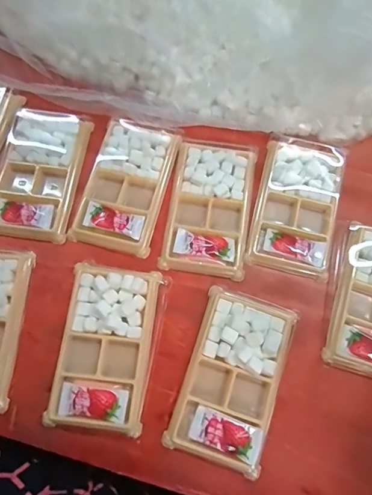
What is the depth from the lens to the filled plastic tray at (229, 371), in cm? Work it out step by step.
Edge pixels: (261, 300), (209, 460)
True span across the line of sight ~ 14.2 cm
Apparent span = sqrt((261 - 209)**2 + (460 - 300)**2) = 168 px
Focal length ~ 380 px
Distance = focal length * true span / apparent span = 380 * 14.2 / 168 = 32.1 cm
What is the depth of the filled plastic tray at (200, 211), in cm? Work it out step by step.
Edge pixels: (219, 143), (200, 274)
True span across the line of sight ~ 13.0 cm
Apparent span = sqrt((219 - 200)**2 + (274 - 143)**2) = 132 px
Distance = focal length * true span / apparent span = 380 * 13.0 / 132 = 37.4 cm
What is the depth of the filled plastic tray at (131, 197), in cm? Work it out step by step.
Edge pixels: (141, 127), (107, 249)
True span across the line of sight ~ 12.6 cm
Apparent span = sqrt((141 - 107)**2 + (249 - 127)**2) = 127 px
Distance = focal length * true span / apparent span = 380 * 12.6 / 127 = 37.7 cm
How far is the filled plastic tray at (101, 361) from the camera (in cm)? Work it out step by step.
Edge pixels: (112, 268), (90, 428)
True span across the line of sight ~ 14.0 cm
Apparent span = sqrt((112 - 90)**2 + (428 - 268)**2) = 162 px
Distance = focal length * true span / apparent span = 380 * 14.0 / 162 = 32.8 cm
